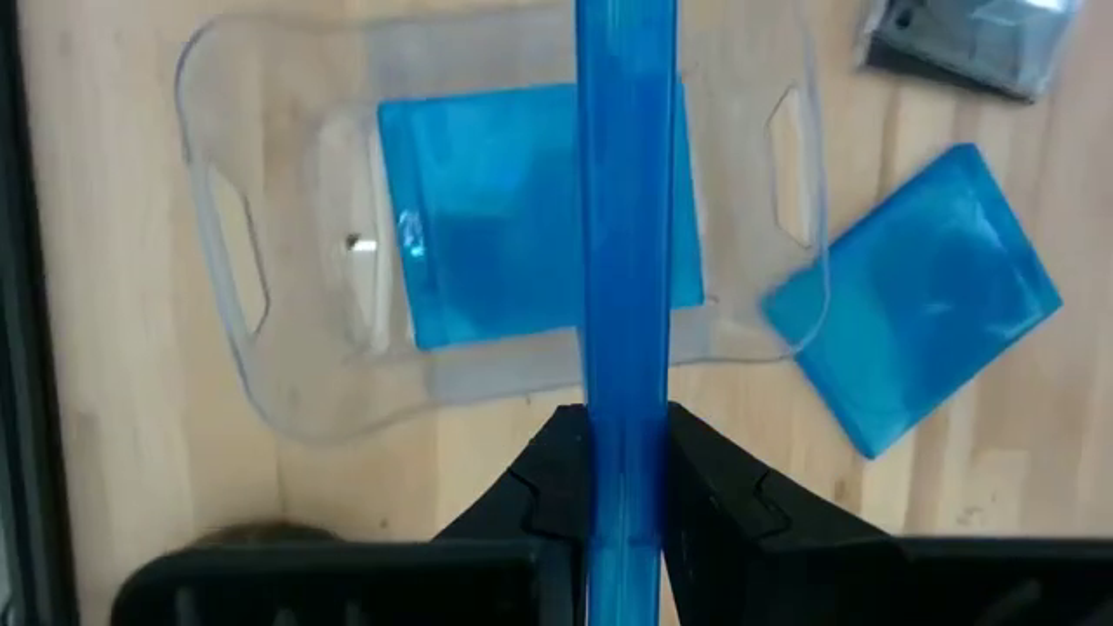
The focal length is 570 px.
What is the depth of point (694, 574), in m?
0.078
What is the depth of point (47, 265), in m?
0.299
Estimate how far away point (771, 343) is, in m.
0.362
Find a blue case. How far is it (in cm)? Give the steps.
Pixel: (945, 293)
Endpoints: (814, 384), (1015, 218)
Apparent size = √((1015 − 814)² + (384 − 218)²) = 261 px
Actual size ≈ 17.3 cm
Distance = focal length × actual size / apparent size = 570 × 17.3 / 261 = 37.8 cm
